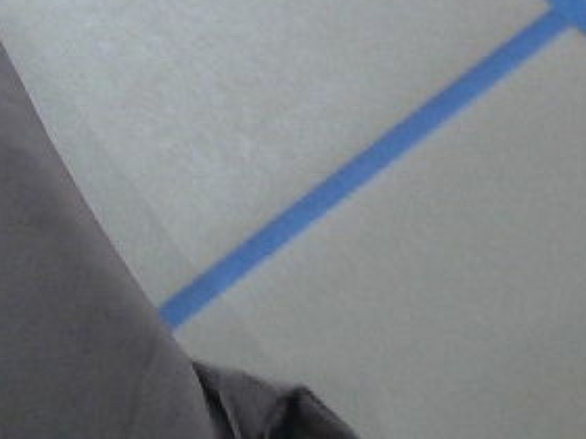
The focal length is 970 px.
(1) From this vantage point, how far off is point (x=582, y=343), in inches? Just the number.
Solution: 12.2
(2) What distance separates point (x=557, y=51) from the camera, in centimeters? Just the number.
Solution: 35.1
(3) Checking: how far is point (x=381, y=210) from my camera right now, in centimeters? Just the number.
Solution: 33.3
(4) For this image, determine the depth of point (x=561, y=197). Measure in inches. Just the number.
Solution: 12.9
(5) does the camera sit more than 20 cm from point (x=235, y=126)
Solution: Yes
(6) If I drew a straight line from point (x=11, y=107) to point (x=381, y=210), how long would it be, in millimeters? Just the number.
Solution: 141
